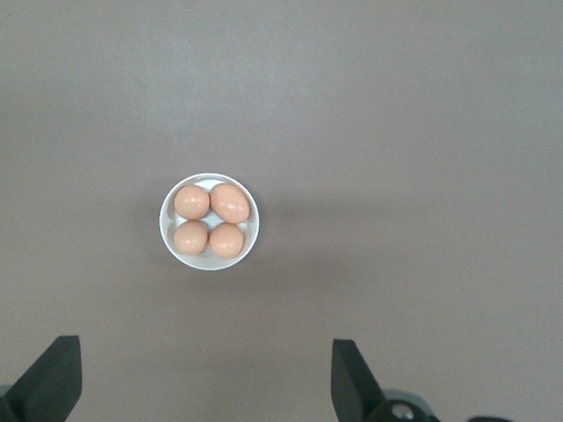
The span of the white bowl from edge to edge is 4.7 inches.
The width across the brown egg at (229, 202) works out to 2.2 inches.
